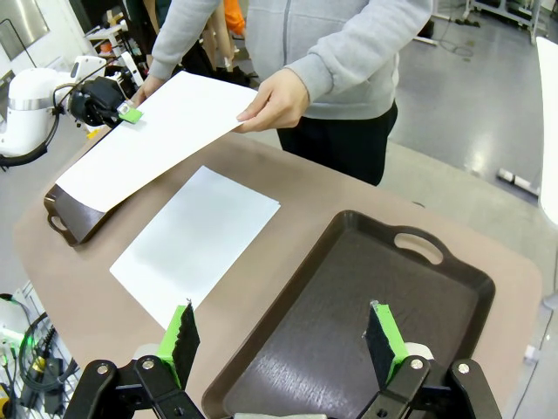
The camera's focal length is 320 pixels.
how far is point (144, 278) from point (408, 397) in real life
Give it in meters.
0.55
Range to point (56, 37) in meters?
2.71
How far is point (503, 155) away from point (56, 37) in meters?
4.77
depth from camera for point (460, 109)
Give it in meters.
1.90
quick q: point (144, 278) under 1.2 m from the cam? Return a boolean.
true
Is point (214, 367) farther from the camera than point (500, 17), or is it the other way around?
point (500, 17)
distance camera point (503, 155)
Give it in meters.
1.62
